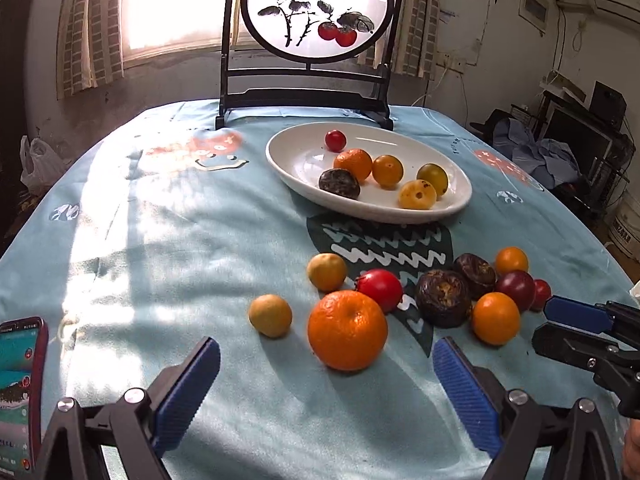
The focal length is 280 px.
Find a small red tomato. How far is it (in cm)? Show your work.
Pixel: (382, 285)
Opposite edges: (364, 273), (399, 302)
Apparent size = sqrt((399 - 364)^2 + (302 - 273)^2) = 45 px
True size: about 3.2 cm
Depth = focal length * true size / apparent size = 280 * 3.2 / 45 = 19.9 cm
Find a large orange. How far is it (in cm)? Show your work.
Pixel: (346, 326)
Opposite edges: (316, 304), (377, 355)
Apparent size = sqrt((377 - 316)^2 + (355 - 304)^2) = 80 px
True size: about 4.4 cm
Depth = focal length * true size / apparent size = 280 * 4.4 / 80 = 15.4 cm
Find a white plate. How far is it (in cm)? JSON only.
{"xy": [296, 152], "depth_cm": 35.3}
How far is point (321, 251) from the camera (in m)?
0.231
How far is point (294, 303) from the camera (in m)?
0.191
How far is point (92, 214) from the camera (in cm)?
22.3
